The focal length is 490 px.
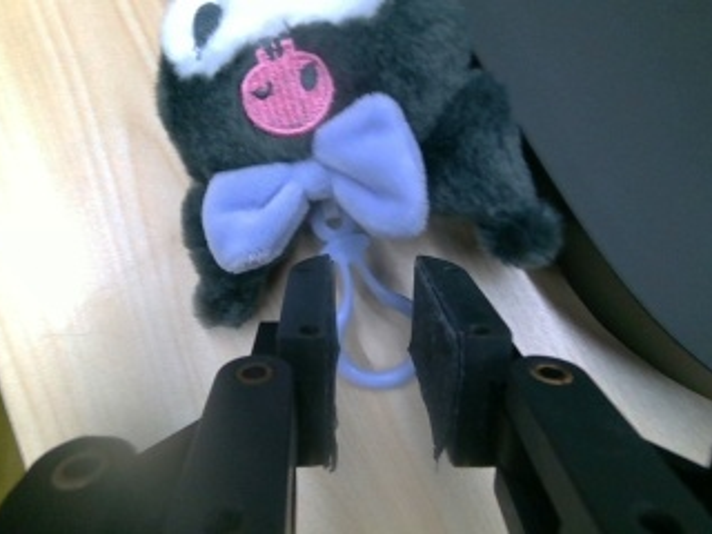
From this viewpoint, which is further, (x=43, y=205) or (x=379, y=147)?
(x=43, y=205)

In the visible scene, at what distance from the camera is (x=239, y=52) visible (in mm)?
96

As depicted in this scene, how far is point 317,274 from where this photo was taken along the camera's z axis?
94 millimetres

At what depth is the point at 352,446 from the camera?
5.29 inches

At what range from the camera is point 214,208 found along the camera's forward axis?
0.103 m

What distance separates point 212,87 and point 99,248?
0.076 m

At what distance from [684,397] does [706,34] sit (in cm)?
9.6

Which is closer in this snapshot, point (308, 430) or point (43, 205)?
point (308, 430)

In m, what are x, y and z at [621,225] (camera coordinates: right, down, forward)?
(0.069, -0.011, 0.130)

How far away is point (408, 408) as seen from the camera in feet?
0.438

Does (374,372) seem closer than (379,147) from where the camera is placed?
No

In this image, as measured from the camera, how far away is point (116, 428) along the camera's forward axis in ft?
0.463

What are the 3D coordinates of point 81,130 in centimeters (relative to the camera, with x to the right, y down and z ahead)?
(-8.9, -4.4, 15.1)

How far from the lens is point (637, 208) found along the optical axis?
0.427ft

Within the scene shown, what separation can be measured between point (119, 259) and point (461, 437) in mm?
117

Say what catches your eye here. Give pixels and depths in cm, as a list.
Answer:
- small plush toy (328, 143): 9.8 cm
- black tray (661, 167): 13.1 cm
- pale wooden worktop (61, 223): 14.9 cm

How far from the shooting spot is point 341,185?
0.101m

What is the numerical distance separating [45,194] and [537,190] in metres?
0.146
